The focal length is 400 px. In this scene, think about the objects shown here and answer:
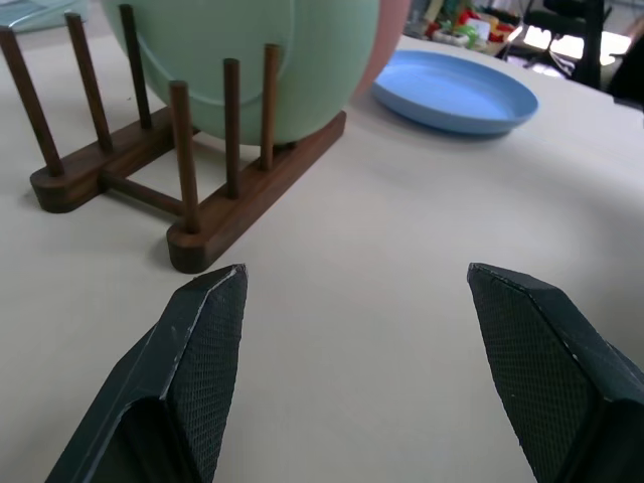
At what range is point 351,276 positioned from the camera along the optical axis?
0.733 ft

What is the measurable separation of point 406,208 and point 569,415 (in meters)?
0.226

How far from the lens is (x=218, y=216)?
0.721 ft

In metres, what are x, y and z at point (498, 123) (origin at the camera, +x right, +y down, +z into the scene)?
(0.166, -0.114, 0.372)

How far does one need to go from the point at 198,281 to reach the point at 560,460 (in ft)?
0.245

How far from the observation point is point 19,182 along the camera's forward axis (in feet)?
0.794

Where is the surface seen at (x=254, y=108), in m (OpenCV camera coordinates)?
(-0.042, -0.083, 0.243)

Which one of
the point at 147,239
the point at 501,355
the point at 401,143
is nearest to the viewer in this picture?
the point at 501,355

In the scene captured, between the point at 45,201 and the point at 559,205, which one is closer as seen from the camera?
the point at 45,201

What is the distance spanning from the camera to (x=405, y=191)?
29.9 cm

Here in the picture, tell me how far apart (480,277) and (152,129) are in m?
0.260

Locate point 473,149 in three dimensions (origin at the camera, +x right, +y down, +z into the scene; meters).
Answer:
(0.142, -0.089, 0.371)

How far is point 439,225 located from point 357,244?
0.213 ft

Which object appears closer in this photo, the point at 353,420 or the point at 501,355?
the point at 501,355

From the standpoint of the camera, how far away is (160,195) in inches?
9.23

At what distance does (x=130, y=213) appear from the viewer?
236mm

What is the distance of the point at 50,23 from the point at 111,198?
34.3 centimetres

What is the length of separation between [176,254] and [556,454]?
0.180m

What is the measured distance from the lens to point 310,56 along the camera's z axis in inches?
8.44

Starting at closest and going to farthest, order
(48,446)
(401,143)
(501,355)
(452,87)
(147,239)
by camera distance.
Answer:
(501,355), (48,446), (147,239), (401,143), (452,87)

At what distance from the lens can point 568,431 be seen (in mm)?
64

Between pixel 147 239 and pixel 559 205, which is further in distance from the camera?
pixel 559 205

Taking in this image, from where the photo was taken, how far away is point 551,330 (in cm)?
6.8
